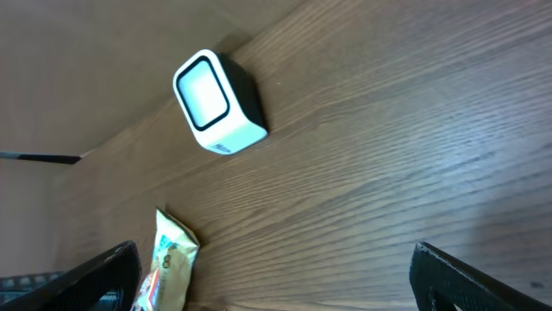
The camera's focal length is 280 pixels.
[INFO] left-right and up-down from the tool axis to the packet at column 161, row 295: 17.1 centimeters to the left and 29.8 centimeters down
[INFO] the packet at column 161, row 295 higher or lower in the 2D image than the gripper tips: lower
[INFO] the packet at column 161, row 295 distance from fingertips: 40.9 centimeters
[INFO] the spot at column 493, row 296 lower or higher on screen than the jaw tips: lower
